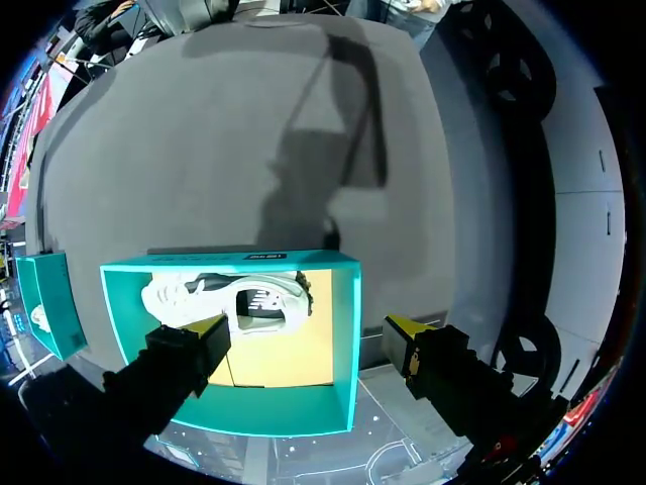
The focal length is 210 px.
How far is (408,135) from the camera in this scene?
36.9 cm

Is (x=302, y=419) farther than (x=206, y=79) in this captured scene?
No

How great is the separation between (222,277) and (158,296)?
0.128 metres

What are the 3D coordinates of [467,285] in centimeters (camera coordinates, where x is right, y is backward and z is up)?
(36.4, -41.1, -10.4)

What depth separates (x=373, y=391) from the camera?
354 mm

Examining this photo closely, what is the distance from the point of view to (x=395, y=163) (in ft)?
1.212

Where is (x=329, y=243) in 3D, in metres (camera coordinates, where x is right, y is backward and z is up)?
(0.023, -0.366, -0.002)

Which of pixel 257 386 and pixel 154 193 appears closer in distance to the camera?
pixel 154 193

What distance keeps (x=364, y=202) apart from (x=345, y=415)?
0.375m

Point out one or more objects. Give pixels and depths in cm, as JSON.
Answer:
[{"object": "white shoe", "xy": [227, 298], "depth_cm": 25.0}]

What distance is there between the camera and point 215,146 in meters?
0.331

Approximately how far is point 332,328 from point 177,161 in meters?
0.433

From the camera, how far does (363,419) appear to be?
0.400 m

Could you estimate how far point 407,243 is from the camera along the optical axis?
383mm

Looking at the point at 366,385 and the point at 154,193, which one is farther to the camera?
the point at 366,385

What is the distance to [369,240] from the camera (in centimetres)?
37.3

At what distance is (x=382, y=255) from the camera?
37.8 centimetres

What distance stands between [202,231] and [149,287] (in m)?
0.140
